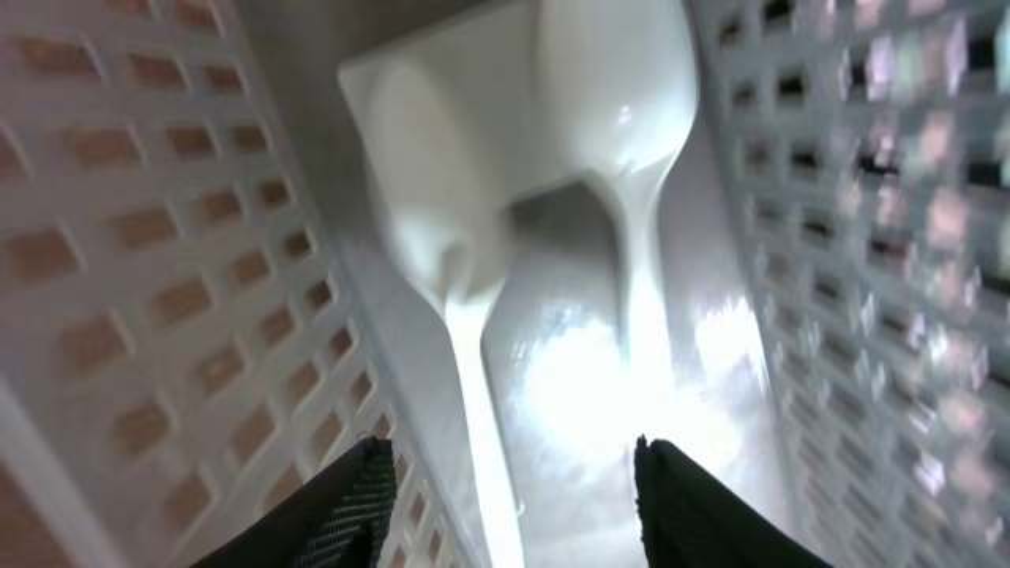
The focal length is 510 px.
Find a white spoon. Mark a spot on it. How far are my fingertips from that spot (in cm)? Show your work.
Where the fingertips would meet: at (503, 466), depth: about 9.5 cm
White spoon: at (447, 231), depth: about 13.7 cm
Ahead = object depth - fingertip depth = 13.7 - 9.5 = 4.2 cm
Right of the fingertips: about -1.6 cm
Down from the fingertips: about -4.8 cm
Distance = sqrt(ahead^2 + right^2 + down^2) = sqrt(4.2^2 + (-1.6)^2 + (-4.8)^2) = 6.6 cm
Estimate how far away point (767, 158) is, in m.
0.112
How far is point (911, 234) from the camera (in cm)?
7.7
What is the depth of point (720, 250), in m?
0.136
